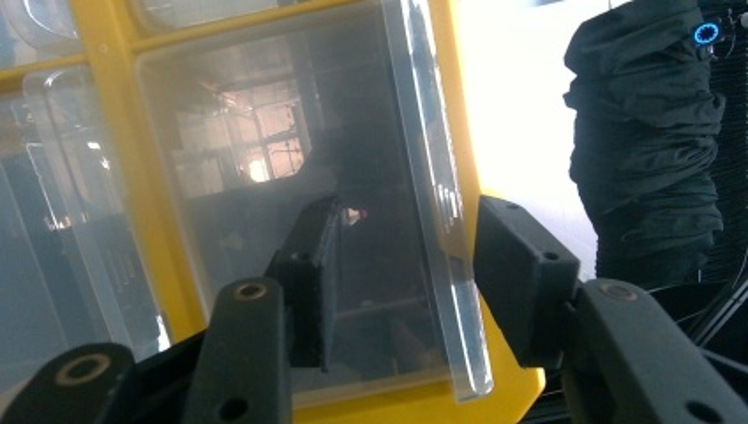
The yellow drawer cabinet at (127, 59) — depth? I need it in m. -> approx. 0.109 m
